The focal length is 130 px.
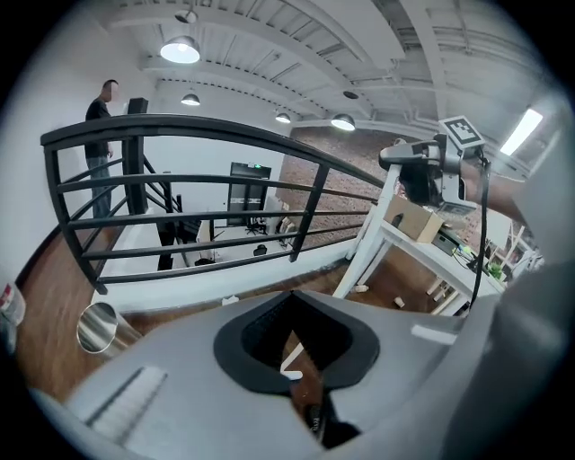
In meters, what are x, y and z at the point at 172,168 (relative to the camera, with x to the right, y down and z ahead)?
(-4.148, -2.134, 3.807)

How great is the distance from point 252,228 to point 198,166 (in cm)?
367.5

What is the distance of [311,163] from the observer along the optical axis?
16.238 ft

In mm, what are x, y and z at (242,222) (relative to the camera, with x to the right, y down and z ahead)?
(-2393, -264, 6900)

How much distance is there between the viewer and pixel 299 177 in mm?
5548

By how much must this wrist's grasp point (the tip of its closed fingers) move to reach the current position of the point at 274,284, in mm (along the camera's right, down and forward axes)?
(-115, 407, 932)

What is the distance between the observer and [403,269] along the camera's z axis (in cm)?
167.3

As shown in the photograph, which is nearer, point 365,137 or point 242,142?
point 242,142

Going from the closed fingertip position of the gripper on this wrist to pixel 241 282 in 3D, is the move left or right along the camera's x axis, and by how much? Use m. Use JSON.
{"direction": "left", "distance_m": 0.327}

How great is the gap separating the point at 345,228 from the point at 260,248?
11.208ft

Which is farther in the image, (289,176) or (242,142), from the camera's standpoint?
(289,176)

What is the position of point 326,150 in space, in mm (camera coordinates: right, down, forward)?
(1359, -2702, 4291)

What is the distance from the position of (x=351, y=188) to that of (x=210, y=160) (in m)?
5.132

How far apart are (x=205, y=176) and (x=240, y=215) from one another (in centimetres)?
25.5

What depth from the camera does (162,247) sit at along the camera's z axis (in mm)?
530

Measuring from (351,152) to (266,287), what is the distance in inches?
169.11

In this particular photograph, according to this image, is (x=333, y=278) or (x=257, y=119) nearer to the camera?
(x=333, y=278)

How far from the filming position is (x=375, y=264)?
1.081 meters

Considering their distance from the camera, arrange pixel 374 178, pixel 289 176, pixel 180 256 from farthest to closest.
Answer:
1. pixel 289 176
2. pixel 180 256
3. pixel 374 178

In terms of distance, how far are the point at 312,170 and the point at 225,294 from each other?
5.097m

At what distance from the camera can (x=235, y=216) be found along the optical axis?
26.15 inches

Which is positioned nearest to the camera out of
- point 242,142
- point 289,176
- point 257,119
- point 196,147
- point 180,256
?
point 242,142

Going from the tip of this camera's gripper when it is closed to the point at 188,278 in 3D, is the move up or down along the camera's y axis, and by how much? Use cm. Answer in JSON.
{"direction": "down", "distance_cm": 27.9}

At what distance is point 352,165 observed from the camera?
0.909m

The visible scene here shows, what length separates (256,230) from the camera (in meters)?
6.820

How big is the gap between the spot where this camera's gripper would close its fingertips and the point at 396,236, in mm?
654

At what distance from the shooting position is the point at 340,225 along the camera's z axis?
4110 millimetres
